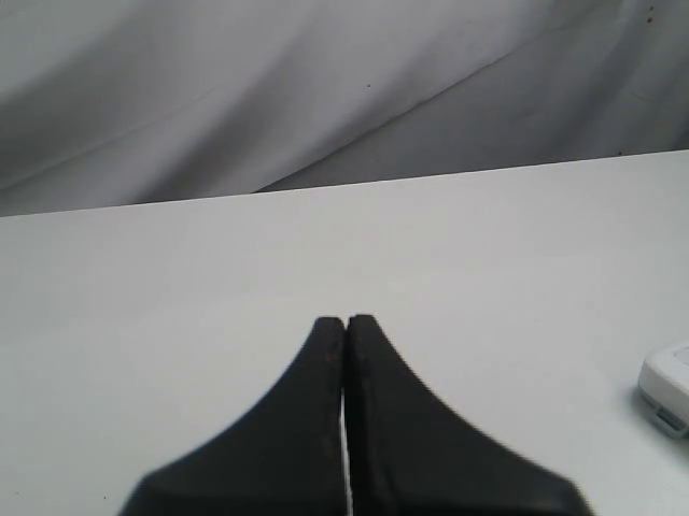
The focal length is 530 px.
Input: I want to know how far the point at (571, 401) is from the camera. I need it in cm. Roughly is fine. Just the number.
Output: 35
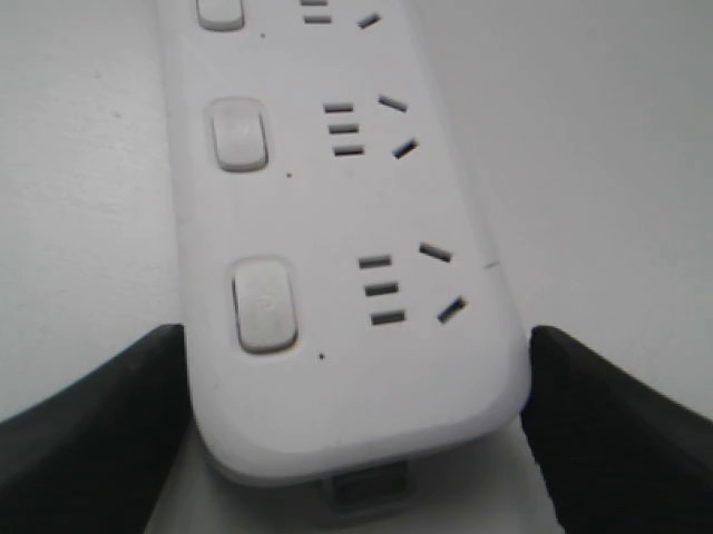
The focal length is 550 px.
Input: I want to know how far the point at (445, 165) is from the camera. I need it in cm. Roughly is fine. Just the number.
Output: 13
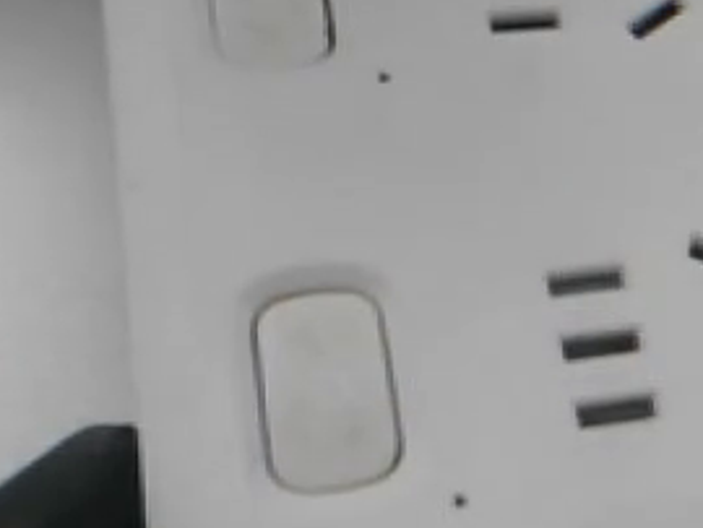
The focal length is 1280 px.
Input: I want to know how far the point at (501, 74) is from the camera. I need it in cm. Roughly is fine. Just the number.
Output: 13
